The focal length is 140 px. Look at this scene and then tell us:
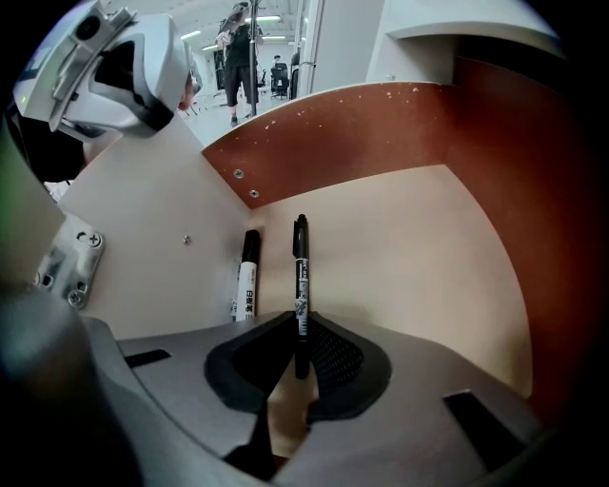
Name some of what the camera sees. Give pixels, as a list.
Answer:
- black pen (301, 262)
- white marker (245, 282)

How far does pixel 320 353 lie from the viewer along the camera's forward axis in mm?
87
